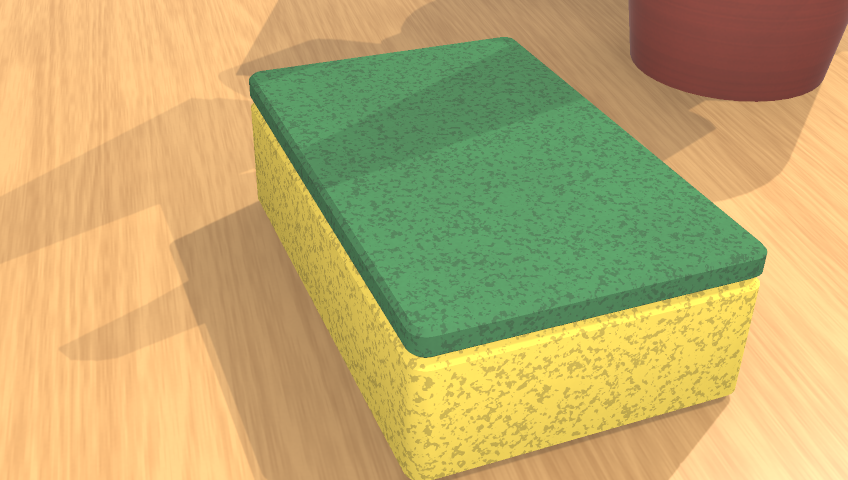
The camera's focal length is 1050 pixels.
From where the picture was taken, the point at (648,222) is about 19.5 centimeters away.
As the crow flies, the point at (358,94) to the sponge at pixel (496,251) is 6.9 centimeters.
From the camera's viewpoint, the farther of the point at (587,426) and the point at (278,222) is the point at (278,222).
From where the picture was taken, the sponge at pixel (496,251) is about 18.6 centimeters away.
